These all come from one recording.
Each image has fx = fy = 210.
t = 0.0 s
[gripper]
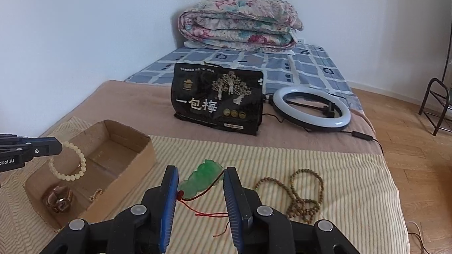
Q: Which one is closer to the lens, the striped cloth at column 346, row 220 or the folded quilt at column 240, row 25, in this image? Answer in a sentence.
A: Of the striped cloth at column 346, row 220 and the folded quilt at column 240, row 25, the shallower in depth is the striped cloth.
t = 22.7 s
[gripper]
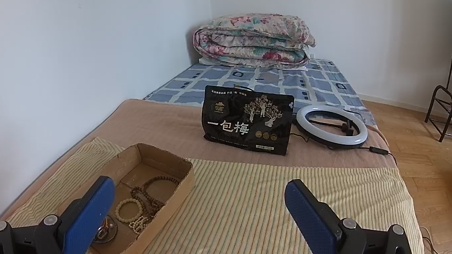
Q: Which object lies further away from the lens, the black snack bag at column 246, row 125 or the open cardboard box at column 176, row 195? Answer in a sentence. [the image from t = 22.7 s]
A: Of the black snack bag at column 246, row 125 and the open cardboard box at column 176, row 195, the more distant from the viewpoint is the black snack bag.
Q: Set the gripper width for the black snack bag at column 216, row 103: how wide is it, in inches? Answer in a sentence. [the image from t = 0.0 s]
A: From the image, the width of the black snack bag at column 216, row 103 is estimated at 6.0 inches.
